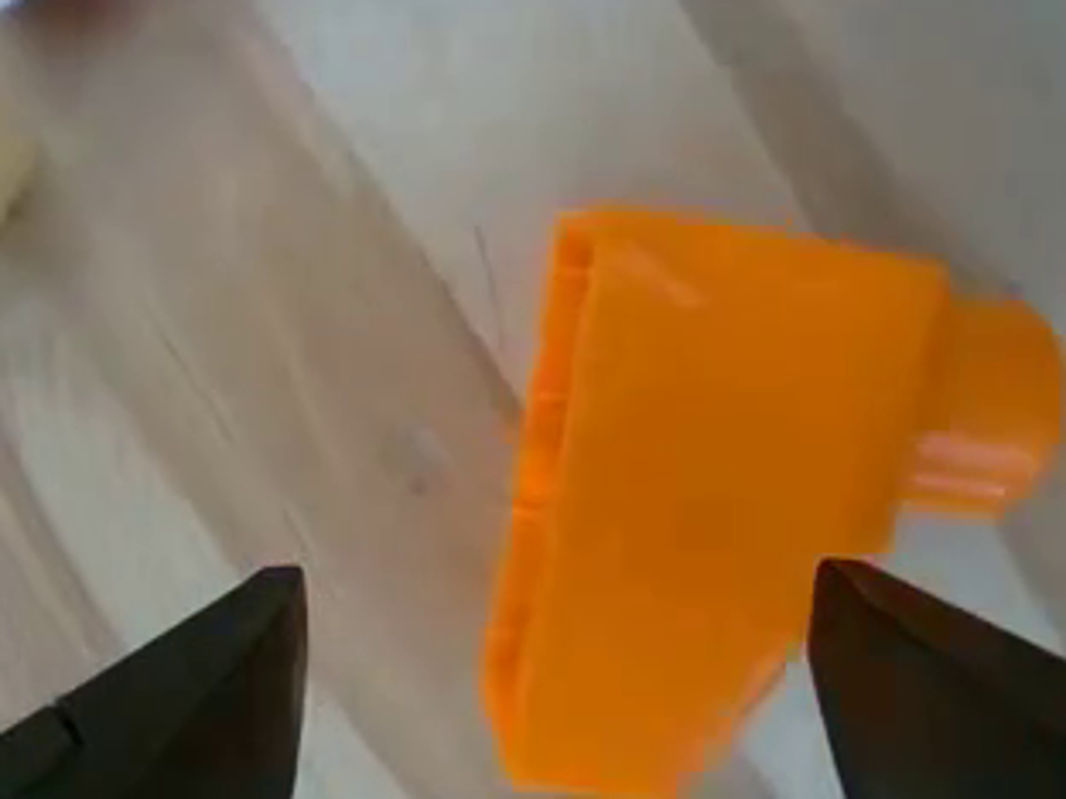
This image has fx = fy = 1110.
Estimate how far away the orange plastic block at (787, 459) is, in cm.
11.7
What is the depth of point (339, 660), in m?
0.15
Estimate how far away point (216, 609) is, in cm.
9.3
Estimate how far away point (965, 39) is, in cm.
13.9
